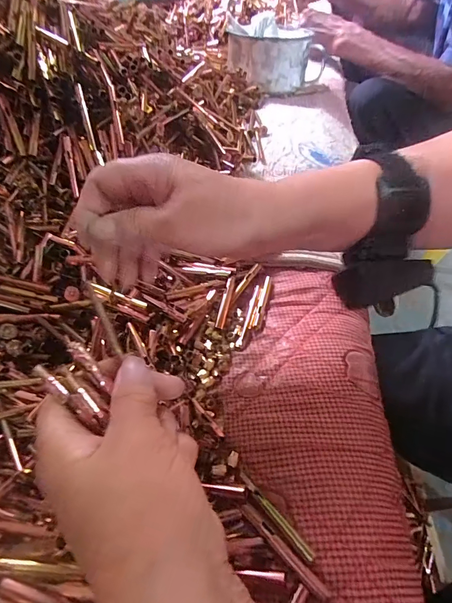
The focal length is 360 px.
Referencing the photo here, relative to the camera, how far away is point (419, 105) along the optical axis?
667mm

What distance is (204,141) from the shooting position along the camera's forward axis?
431 mm

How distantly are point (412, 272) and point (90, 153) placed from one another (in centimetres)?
30.7

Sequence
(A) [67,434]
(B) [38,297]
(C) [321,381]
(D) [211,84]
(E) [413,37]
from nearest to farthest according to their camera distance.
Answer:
(A) [67,434]
(C) [321,381]
(B) [38,297]
(D) [211,84]
(E) [413,37]

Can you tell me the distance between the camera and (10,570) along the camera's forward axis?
0.183 m

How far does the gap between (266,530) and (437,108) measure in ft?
2.530

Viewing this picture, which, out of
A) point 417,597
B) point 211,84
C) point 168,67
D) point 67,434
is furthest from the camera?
point 211,84

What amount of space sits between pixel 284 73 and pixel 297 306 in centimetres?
47.0

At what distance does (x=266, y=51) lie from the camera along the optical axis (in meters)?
0.568

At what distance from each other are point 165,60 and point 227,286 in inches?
11.97

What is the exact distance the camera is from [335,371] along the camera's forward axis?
0.887 ft

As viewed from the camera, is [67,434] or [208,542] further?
[67,434]

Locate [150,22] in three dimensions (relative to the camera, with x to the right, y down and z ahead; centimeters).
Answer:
(-10.2, -37.7, 48.4)

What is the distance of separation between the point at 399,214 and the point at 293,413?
0.150 m

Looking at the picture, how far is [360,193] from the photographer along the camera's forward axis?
0.728 ft

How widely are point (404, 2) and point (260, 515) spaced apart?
1210 millimetres

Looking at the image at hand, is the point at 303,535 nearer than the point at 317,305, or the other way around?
the point at 303,535

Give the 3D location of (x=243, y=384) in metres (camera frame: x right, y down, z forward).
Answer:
(0.013, 0.064, 0.273)

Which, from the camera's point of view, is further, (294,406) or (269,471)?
(294,406)

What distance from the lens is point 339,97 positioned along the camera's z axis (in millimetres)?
654

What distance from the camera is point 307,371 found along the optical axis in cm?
27.0

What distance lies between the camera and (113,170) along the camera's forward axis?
8.22 inches

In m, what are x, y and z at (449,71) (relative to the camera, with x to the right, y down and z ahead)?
(0.384, -0.396, 0.615)
